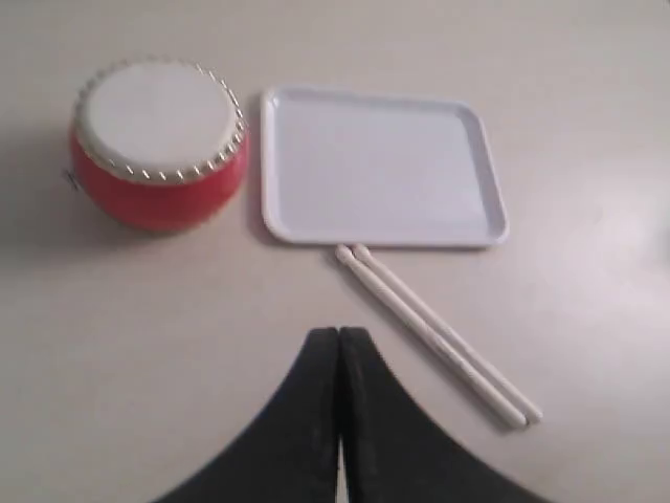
Is moving the gripper left a move toward the matching drumstick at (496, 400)?
[A] Yes
[B] No
B
Does the drum have to move left or right to be centred horizontally in the picture?
[A] left
[B] right
B
Take the matching drumstick as the reference point: in the frame, is the white tray at (371, 170) up or down from it?
[A] down
[B] up
B
Going by the picture alone, is the drum up or down from the matching drumstick? Select one.
[A] up
[B] down
A
The drum is the destination. Which way should the white tray at (371, 170) be pushed: left or right?
[A] left
[B] right
A
